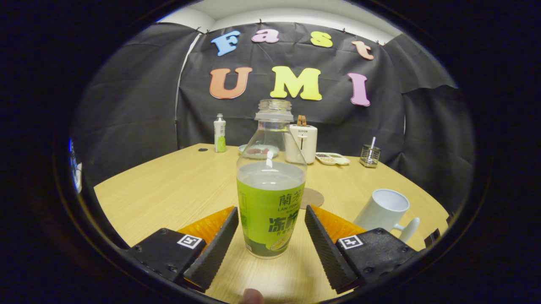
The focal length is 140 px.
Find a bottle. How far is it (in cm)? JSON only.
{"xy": [271, 175], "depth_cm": 10.4}
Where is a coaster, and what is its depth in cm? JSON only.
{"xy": [312, 197], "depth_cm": 29.8}
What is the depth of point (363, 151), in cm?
58.6
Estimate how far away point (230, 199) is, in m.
0.273
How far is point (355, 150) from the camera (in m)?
0.822
